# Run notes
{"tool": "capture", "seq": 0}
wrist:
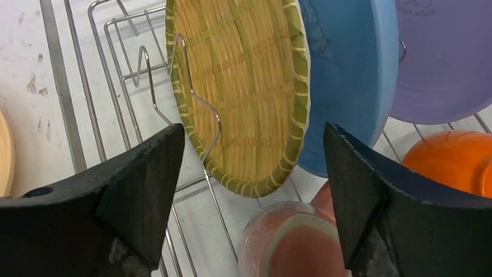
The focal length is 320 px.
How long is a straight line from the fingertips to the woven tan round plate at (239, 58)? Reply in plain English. The gap is 3.1 in.
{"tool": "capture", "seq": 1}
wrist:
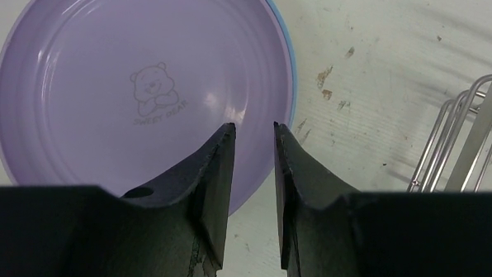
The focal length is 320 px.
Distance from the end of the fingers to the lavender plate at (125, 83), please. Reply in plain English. Distance is 5.3 in.
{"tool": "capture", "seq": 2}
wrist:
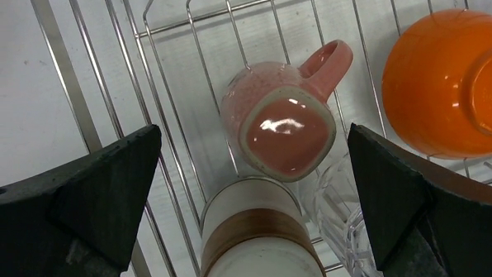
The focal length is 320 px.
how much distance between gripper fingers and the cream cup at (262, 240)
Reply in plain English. Approximately 2.1 in.
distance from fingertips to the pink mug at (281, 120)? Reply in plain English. Close to 0.7 in.
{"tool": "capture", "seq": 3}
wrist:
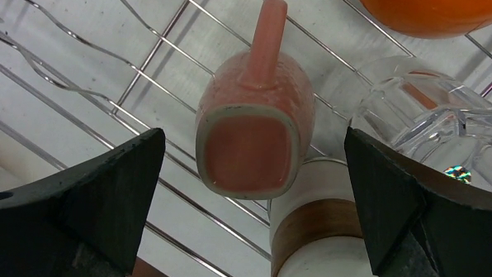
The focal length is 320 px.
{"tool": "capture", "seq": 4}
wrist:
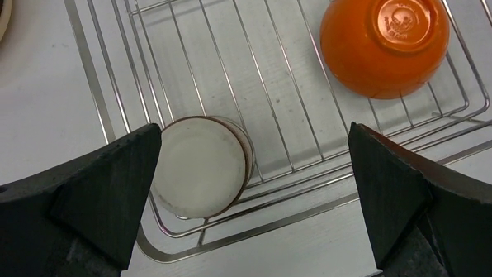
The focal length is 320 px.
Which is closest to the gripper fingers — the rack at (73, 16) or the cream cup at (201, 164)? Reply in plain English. That would be the cream cup.
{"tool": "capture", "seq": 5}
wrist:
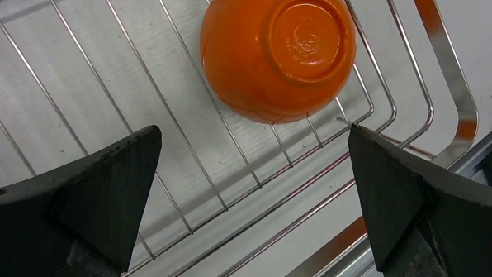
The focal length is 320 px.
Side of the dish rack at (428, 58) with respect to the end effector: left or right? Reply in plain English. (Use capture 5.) Right, I think.
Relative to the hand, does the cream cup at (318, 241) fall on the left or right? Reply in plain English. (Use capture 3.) Right, judging by the image.
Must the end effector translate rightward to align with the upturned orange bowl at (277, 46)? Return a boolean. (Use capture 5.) True
